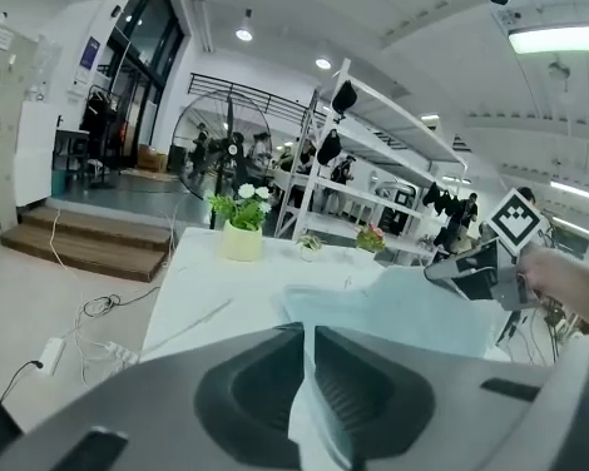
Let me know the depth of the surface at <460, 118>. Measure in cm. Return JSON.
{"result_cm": 210.1}

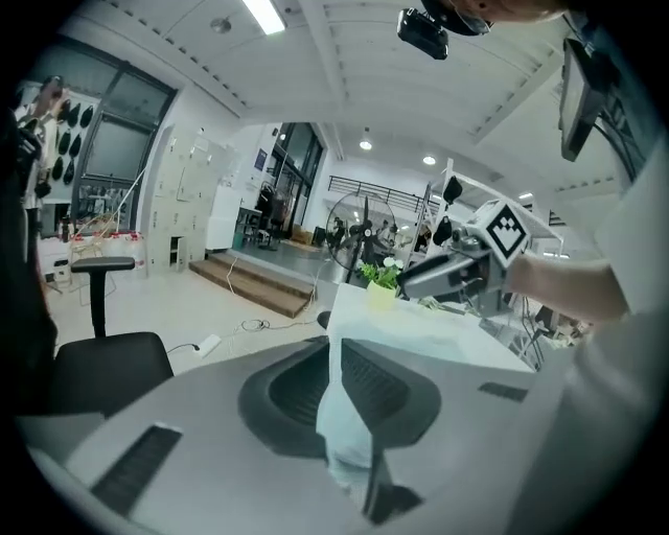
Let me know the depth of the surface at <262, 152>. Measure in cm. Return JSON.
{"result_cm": 292.3}

